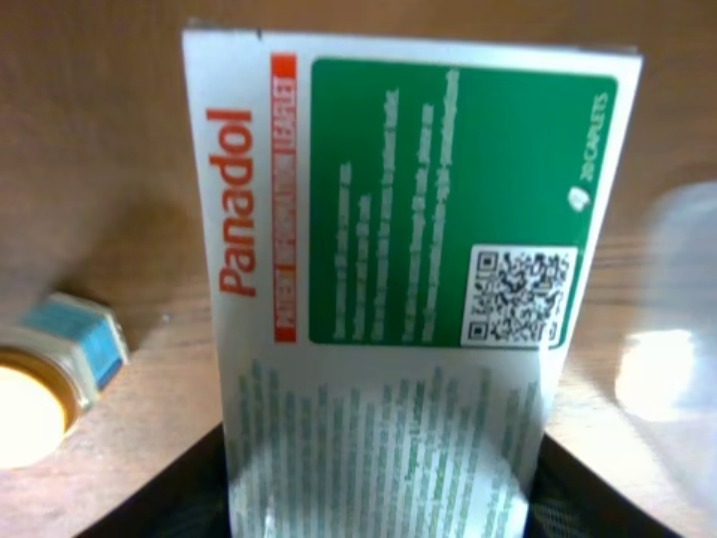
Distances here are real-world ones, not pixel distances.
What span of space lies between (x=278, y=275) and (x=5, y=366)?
137 mm

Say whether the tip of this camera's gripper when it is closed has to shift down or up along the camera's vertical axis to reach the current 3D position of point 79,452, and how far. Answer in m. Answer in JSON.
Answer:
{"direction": "down", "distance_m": 0.049}

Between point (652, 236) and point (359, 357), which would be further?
point (652, 236)

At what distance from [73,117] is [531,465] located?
18.7 centimetres

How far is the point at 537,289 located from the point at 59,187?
0.187 m

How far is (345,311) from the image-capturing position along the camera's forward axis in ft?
0.203

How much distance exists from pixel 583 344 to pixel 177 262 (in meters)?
0.178

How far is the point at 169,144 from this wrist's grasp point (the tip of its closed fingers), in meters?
0.139

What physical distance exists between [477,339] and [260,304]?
0.093 ft

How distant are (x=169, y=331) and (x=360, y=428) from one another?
159mm

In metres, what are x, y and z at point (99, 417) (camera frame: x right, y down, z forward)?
(-0.115, 0.066, 0.219)

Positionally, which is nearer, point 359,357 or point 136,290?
point 359,357

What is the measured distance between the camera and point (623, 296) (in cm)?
20.6

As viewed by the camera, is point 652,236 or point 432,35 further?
point 652,236

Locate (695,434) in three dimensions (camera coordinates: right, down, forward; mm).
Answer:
(168, 82, 231)

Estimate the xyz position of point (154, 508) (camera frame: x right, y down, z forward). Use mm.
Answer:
(-26, 31, 62)

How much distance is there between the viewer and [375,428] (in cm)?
6.9

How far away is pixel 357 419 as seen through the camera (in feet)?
0.224

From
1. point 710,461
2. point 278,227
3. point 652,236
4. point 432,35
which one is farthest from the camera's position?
point 710,461

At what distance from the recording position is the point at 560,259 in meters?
0.059

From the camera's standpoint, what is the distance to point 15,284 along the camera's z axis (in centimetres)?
19.8

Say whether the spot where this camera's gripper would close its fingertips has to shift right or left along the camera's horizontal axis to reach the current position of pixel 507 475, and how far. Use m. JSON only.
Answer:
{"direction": "right", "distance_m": 0.019}

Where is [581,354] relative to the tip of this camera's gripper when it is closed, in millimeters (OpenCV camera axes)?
(98, 5, 120)

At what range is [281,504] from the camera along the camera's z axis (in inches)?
2.96

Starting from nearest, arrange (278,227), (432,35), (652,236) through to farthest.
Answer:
(278,227), (432,35), (652,236)

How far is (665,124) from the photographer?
183mm

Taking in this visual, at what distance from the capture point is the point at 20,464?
161mm
